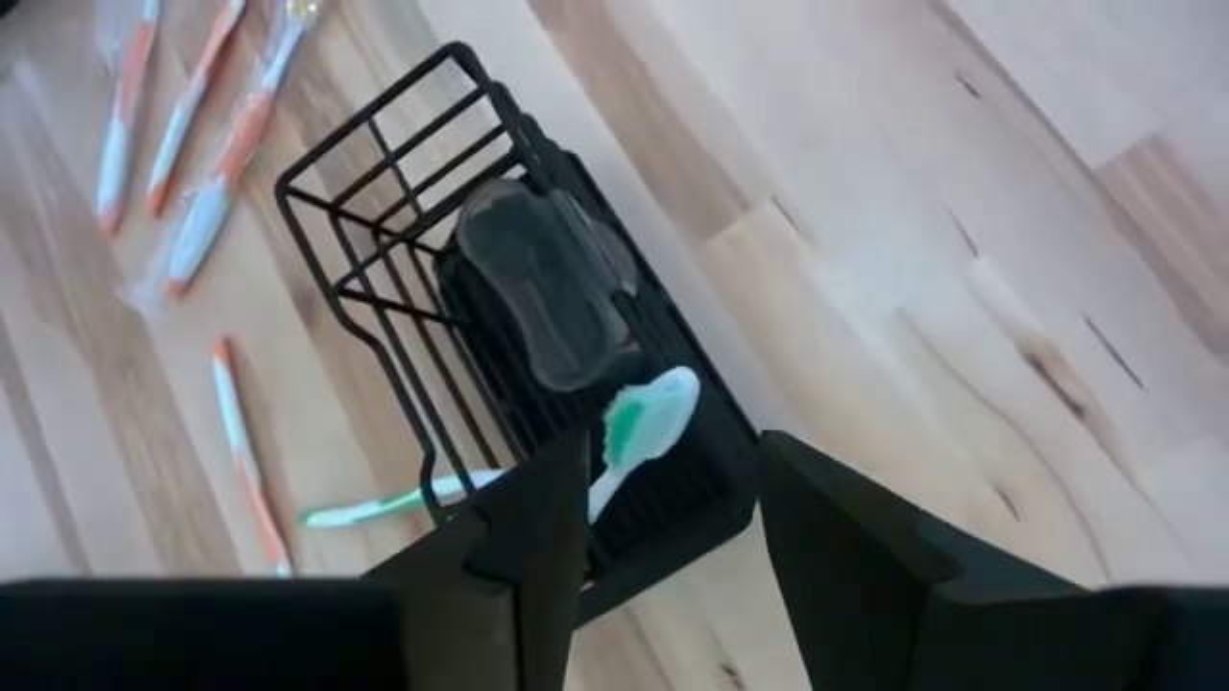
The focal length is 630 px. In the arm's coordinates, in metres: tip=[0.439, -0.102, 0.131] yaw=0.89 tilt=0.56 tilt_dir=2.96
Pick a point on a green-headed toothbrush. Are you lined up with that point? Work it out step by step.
Green-headed toothbrush: pixel (644, 423)
Spot straight below the gripper: (744, 438)
Offset right in the image ≈ -0.013 m
Offset up in the image ≈ 0.005 m
Image right, in the arm's axes = (cos(yaw), sin(yaw)) = (cos(0.89), sin(0.89)) = (0.629, 0.777)
Image up, in the arm's axes = (-sin(yaw), cos(yaw)) = (-0.777, 0.629)
Move = offset right · image right + offset up · image up = -0.013 · (0.629, 0.777) + 0.005 · (-0.777, 0.629) = (-0.012, -0.007) m
Goal = tip + move = (0.439, -0.102) + (-0.012, -0.007) = (0.427, -0.109) m
Distance to move = √((-0.012)² + (-0.007)²) = 0.014 m
Lined up (within 0.02 m)? 0.014 < 0.02, so yes
